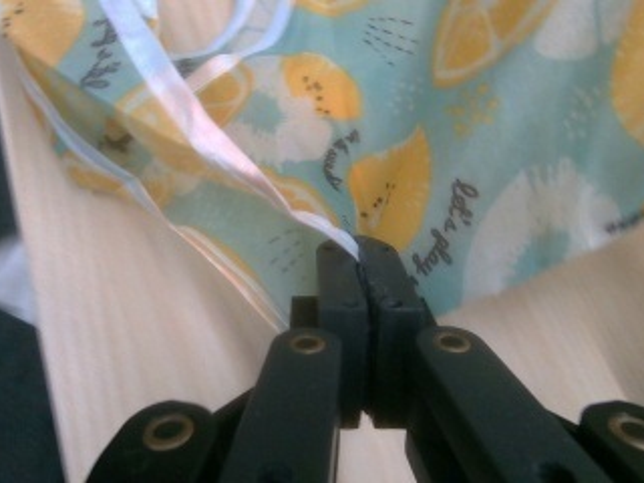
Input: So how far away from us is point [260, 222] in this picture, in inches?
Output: 4
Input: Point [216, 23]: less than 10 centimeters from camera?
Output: no
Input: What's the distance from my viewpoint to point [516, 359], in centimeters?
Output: 13
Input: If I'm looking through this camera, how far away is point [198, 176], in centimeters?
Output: 11
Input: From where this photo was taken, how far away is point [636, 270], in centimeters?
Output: 15
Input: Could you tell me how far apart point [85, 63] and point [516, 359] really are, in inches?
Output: 6
